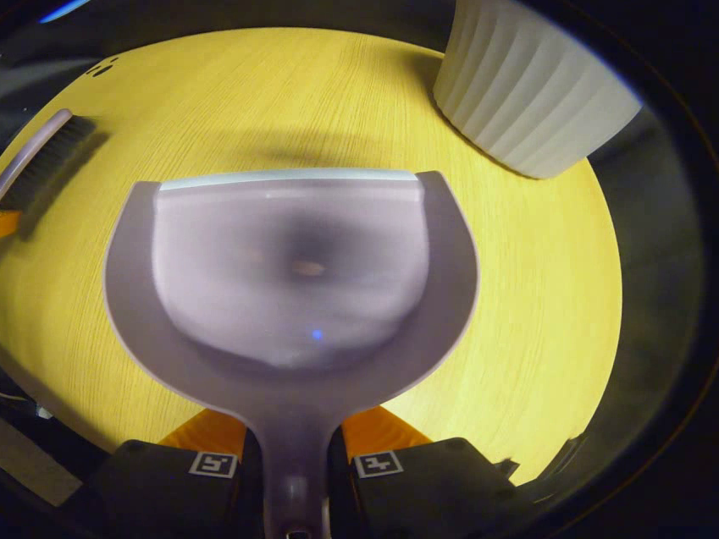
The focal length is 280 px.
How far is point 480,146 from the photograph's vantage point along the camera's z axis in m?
0.231

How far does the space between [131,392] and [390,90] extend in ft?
1.261

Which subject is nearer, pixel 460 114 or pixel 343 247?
pixel 343 247

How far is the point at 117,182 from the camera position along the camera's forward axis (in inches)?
5.92

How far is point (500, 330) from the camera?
176 mm

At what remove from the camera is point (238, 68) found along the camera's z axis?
216 millimetres

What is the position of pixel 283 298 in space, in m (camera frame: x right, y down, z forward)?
(-0.043, 0.019, 0.149)

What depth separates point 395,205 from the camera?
17.0cm

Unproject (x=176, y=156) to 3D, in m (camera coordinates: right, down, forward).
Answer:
(-0.144, -0.109, 0.167)

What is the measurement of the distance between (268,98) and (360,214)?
0.173m

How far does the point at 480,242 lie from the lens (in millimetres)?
193

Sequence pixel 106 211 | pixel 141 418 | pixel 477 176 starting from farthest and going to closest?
pixel 477 176 → pixel 106 211 → pixel 141 418

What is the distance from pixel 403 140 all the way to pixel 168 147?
20.5cm

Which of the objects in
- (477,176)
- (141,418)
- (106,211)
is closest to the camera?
(141,418)

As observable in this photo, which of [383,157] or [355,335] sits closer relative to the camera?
[355,335]

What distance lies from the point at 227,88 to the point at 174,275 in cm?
23.7

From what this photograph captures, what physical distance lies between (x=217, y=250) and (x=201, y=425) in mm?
112

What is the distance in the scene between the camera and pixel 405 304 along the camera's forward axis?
0.163 metres

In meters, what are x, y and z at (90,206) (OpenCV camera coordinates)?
(-0.225, -0.064, 0.139)

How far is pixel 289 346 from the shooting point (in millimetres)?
144

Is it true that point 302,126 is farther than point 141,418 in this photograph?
Yes

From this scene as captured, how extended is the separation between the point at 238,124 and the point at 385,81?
180 mm

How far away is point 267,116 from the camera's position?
0.635 feet
